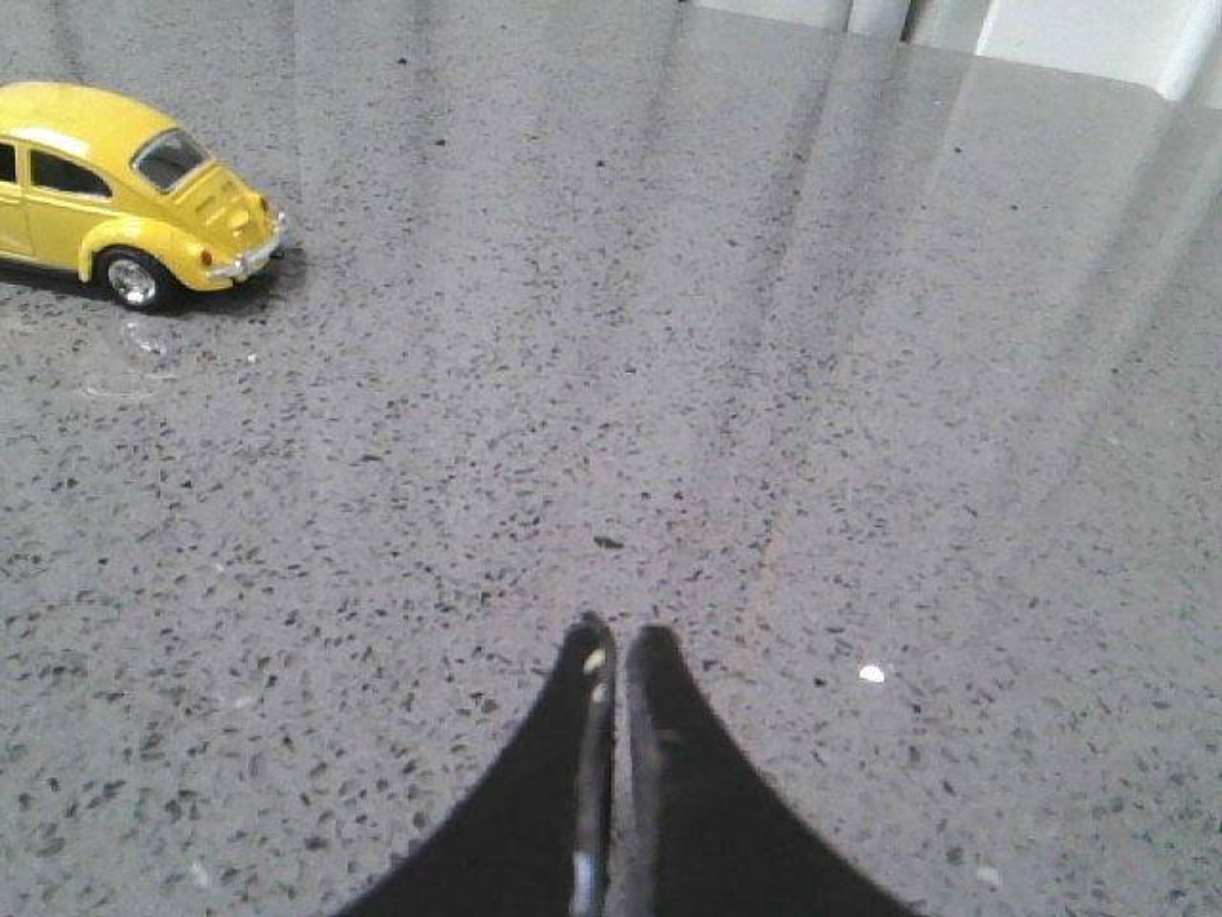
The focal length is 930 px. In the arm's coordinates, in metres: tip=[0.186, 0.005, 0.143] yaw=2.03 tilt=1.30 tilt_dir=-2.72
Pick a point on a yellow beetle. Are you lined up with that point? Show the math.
Yellow beetle: pixel (117, 199)
Where the gripper would land if it went straight down: (586, 908)
Gap right in the image ~ -0.122 m
Gap up in the image ~ 0.156 m
Image right, in the arm's axes = (cos(yaw), sin(yaw)) = (cos(2.03), sin(2.03)) = (-0.443, 0.896)
Image up, in the arm's axes = (-sin(yaw), cos(yaw)) = (-0.896, -0.443)
Move = gap right * image right + gap up * image up = -0.122 * (-0.443, 0.896) + 0.156 * (-0.896, -0.443) = (-0.086, -0.178) m
Goal = tip + move = (0.186, 0.005) + (-0.086, -0.178) = (0.100, -0.173) m
Length of the move = sqrt((-0.086)**2 + (-0.178)**2) = 0.198 m
Lined up (within 0.02 m)? 0.198 >= 0.02, so no
